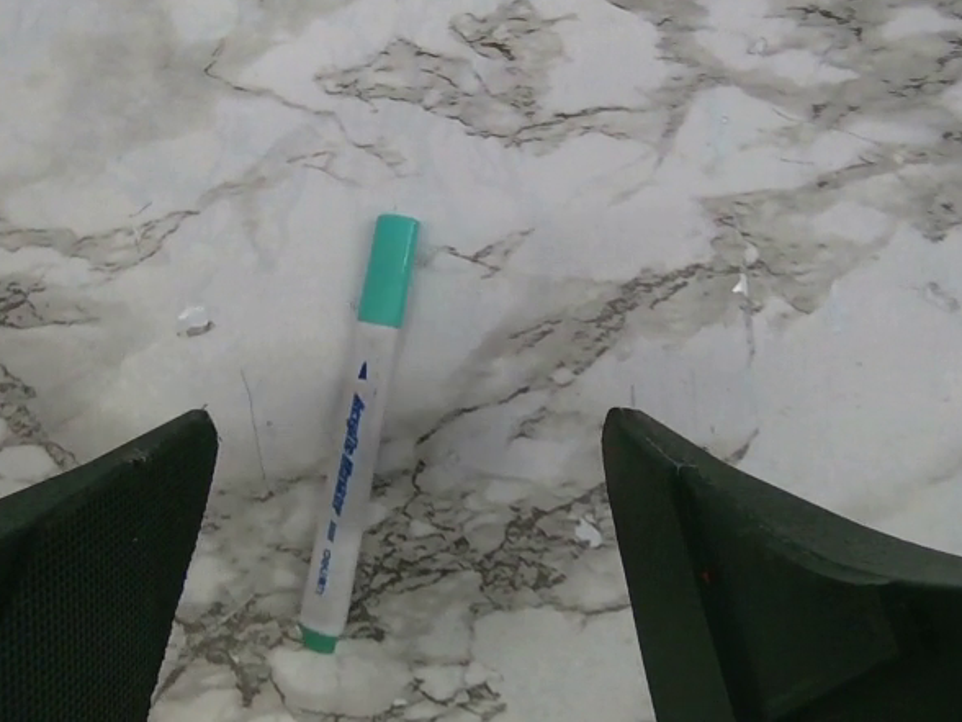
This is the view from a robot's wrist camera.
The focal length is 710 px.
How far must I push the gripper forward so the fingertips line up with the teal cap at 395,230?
Around 6.9 cm to go.
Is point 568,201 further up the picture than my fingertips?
Yes.
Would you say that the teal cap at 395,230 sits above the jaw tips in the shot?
Yes.
